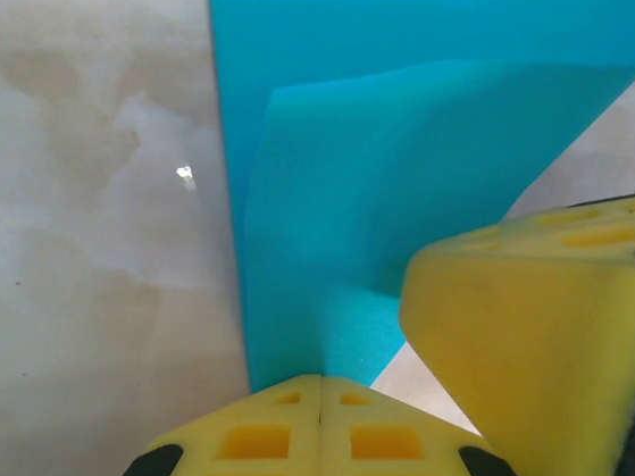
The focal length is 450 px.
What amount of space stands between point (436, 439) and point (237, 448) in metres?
0.03

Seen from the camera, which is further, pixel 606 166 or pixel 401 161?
pixel 606 166

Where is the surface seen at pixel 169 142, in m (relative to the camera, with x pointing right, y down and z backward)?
(-0.025, -0.016, -0.075)

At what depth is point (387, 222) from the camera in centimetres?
9.5

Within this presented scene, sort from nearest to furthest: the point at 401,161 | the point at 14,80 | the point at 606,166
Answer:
1. the point at 14,80
2. the point at 401,161
3. the point at 606,166

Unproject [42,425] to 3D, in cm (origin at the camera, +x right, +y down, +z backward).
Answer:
(-4.5, 3.1, -7.3)

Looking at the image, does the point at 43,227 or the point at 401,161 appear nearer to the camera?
the point at 43,227

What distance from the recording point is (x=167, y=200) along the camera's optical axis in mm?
76

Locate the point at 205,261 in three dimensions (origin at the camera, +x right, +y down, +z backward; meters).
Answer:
(-0.020, 0.004, -0.081)

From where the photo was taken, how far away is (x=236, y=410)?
0.245 ft

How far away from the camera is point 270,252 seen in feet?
0.28

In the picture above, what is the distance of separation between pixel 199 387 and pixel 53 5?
0.07 meters

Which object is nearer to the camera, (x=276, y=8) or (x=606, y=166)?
(x=276, y=8)

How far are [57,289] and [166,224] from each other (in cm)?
2.0

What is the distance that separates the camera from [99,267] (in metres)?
0.07

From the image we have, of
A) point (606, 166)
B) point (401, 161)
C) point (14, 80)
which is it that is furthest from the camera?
point (606, 166)

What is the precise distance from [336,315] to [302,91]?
0.04 meters

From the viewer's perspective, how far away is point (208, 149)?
0.08 meters

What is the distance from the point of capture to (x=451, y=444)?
0.211ft

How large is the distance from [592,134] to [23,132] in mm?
135

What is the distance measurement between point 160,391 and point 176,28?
6.3 cm

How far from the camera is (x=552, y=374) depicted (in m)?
0.05

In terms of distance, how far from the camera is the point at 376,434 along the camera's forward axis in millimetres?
72
